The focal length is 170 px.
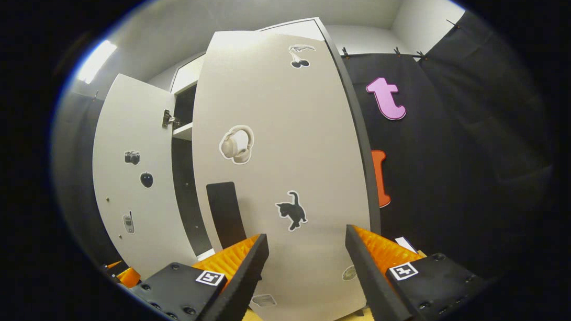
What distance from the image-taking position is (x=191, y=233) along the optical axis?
0.435 m

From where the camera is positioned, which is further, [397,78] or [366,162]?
[397,78]

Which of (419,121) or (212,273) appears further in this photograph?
(419,121)

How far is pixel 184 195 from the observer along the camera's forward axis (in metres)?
0.457

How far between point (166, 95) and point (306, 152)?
0.502 meters

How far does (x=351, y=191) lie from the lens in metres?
0.241

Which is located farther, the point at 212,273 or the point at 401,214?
the point at 401,214

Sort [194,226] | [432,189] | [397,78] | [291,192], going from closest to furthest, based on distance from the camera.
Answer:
1. [291,192]
2. [194,226]
3. [432,189]
4. [397,78]

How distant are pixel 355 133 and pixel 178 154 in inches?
19.88

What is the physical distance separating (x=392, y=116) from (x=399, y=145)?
174 mm

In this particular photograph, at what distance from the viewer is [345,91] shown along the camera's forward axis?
27.2 centimetres

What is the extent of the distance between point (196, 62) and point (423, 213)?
125.5 centimetres

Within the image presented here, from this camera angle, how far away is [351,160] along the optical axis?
0.249 metres

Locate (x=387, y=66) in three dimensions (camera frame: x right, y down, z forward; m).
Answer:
(0.603, -0.660, 0.729)

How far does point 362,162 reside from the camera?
251 mm

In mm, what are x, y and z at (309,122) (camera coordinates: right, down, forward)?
(35, -66, 248)

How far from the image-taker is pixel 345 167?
0.246 meters

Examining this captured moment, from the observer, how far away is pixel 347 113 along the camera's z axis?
261 millimetres

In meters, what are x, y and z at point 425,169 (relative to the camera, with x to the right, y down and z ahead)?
(0.698, 0.050, 0.625)

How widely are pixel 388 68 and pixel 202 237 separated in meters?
1.325

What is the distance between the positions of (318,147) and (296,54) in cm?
22.1

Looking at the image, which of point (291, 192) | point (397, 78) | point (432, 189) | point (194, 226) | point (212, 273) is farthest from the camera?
point (397, 78)

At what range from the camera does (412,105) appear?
667 millimetres
